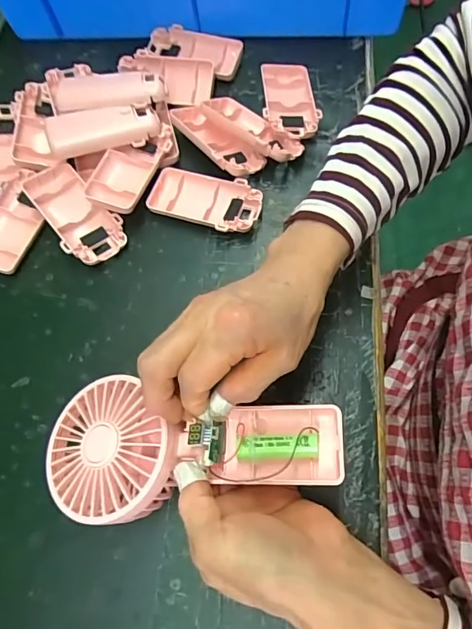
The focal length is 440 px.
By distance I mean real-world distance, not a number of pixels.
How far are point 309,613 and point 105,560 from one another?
6.18 inches

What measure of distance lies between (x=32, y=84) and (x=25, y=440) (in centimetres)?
33.0

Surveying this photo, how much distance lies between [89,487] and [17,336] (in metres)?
0.15

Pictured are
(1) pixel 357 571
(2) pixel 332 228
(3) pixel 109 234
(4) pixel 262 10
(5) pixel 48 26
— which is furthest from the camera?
(5) pixel 48 26

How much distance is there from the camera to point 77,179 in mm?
395

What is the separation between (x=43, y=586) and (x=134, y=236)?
26.8cm

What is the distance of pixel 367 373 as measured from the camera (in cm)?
32.6

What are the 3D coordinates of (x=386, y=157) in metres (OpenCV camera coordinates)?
(0.098, -0.102, 0.284)

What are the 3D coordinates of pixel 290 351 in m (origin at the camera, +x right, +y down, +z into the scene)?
(0.032, 0.022, 0.252)

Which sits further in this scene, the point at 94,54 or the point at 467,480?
the point at 94,54

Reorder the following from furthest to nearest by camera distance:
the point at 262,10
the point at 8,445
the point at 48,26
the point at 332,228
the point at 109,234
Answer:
the point at 48,26 > the point at 262,10 > the point at 109,234 > the point at 8,445 > the point at 332,228

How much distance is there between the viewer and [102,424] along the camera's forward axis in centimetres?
27.9

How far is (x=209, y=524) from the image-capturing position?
221 mm

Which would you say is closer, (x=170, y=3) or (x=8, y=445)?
(x=8, y=445)

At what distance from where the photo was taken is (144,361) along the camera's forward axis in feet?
0.79

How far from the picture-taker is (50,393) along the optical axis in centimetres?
34.5

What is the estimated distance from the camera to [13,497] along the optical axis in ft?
1.04

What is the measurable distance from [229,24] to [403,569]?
0.53 m

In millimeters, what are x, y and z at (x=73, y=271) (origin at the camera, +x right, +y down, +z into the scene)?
(-137, -36, 385)

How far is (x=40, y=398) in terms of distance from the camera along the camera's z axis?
344mm

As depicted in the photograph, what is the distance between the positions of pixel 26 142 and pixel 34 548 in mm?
342

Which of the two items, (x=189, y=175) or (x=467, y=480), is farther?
(x=189, y=175)

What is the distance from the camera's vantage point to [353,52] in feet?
1.51
